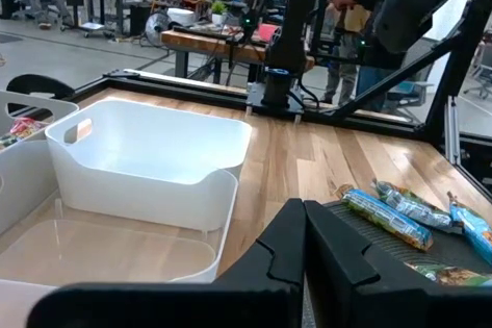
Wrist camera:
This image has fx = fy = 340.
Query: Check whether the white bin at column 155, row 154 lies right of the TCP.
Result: no
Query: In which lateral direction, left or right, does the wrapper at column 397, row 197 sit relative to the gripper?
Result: right
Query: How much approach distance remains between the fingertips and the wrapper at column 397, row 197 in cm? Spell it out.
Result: thirty-one centimetres
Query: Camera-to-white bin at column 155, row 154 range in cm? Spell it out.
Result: forty-five centimetres
